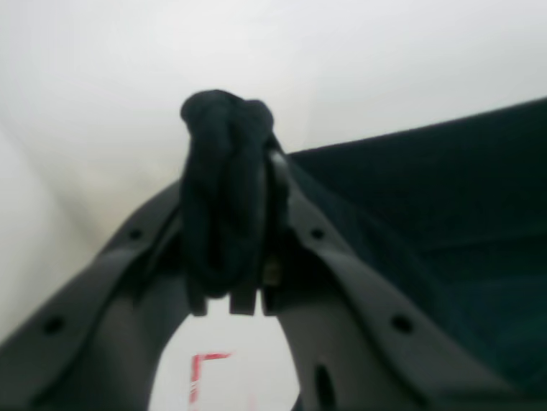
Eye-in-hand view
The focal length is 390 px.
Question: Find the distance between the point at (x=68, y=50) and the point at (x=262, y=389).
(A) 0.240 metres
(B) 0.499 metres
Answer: B

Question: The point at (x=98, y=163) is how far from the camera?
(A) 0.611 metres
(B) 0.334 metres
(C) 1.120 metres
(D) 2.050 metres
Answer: A

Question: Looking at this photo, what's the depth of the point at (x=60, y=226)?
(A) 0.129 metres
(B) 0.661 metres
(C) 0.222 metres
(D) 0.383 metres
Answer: B

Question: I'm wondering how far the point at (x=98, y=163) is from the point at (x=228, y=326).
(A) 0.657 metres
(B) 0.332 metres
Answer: B

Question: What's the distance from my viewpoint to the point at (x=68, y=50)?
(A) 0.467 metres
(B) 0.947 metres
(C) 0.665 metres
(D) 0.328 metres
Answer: A

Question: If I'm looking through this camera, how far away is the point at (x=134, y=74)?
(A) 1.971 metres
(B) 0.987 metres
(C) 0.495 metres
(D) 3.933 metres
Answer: C

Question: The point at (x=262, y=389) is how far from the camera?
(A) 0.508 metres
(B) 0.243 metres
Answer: A

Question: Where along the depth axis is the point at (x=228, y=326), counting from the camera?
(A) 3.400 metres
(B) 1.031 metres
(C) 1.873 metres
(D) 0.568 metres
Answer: D

